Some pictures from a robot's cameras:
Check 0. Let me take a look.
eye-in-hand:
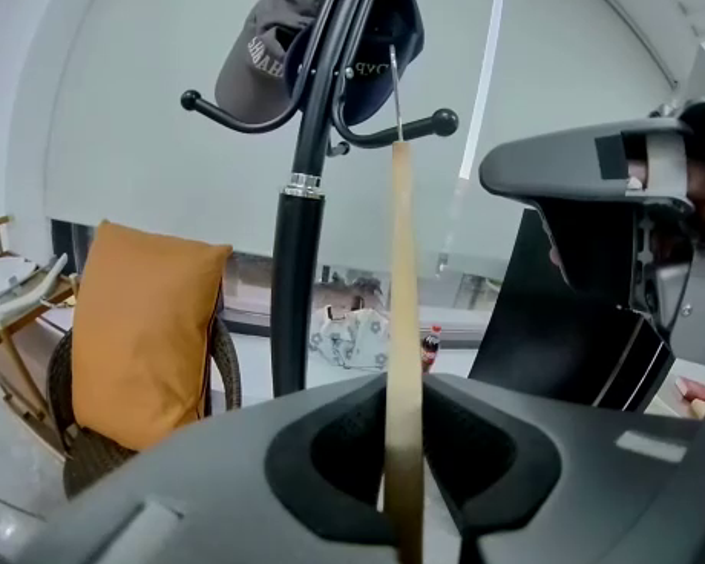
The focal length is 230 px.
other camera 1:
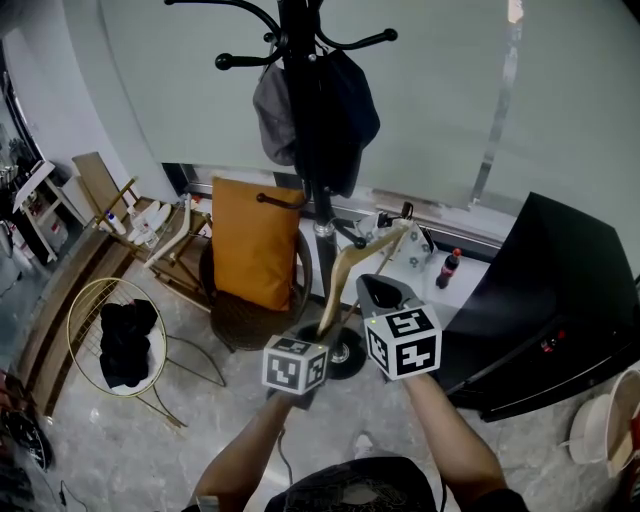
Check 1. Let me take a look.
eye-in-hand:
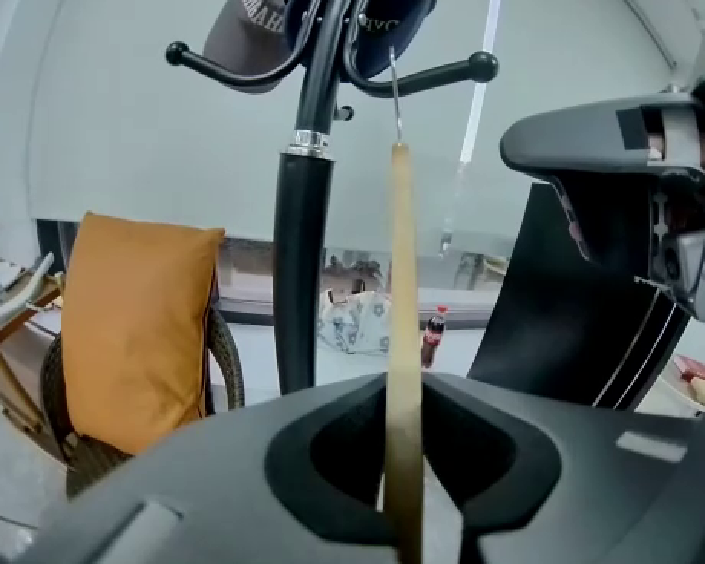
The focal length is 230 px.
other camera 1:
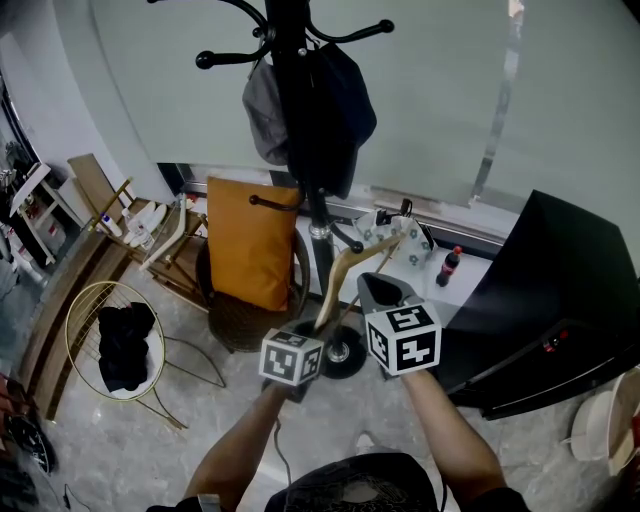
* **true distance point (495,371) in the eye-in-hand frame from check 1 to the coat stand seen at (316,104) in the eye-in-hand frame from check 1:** 71 cm
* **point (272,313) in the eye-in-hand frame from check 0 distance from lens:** 28 cm
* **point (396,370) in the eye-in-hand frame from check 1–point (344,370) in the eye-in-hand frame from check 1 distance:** 70 cm
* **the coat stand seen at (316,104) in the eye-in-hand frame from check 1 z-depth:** 17 cm
